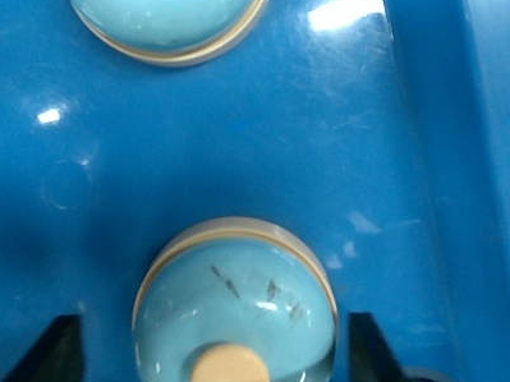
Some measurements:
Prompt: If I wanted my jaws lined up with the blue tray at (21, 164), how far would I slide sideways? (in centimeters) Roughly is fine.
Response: Left by 6 cm.

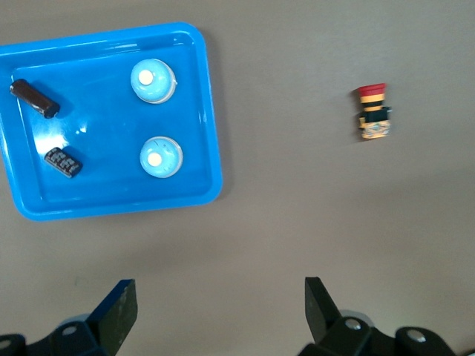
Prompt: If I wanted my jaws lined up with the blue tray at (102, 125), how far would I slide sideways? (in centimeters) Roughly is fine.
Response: Left by 20 cm.

